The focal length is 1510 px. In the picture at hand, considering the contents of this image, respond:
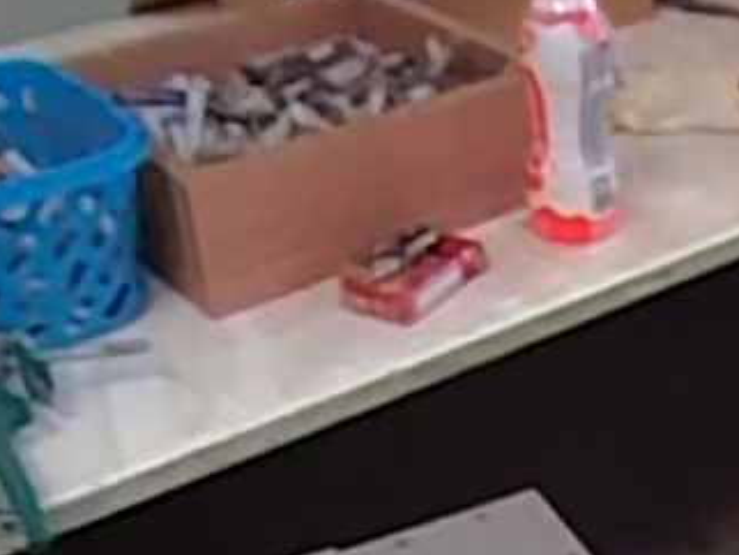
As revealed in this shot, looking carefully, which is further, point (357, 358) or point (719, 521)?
point (719, 521)

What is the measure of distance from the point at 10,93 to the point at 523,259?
0.384 metres

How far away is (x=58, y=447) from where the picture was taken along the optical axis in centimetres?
86.5

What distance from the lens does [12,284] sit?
96.0cm

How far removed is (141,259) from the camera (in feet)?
3.292

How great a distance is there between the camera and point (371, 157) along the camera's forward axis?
1.005 meters

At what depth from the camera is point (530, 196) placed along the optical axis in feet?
3.313

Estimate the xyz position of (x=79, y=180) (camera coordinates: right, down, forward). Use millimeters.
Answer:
(-171, -57, 934)

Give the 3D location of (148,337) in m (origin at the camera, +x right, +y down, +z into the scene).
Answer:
(-0.132, 0.036, 0.935)

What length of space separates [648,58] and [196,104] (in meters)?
0.386

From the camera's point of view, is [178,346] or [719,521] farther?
[719,521]

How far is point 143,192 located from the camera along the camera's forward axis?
38.11 inches

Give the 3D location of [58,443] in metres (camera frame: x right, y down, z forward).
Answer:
(-0.172, 0.093, 0.870)

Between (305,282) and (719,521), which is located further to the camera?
(719,521)

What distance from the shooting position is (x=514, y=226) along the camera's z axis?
1.049 meters

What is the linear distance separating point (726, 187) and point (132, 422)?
46.4cm

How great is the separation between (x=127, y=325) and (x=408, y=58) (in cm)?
36.8

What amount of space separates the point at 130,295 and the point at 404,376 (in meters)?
0.189

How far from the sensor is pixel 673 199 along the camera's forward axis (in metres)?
1.043

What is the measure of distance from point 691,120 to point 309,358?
1.368ft

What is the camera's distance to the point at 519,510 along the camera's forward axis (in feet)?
2.713
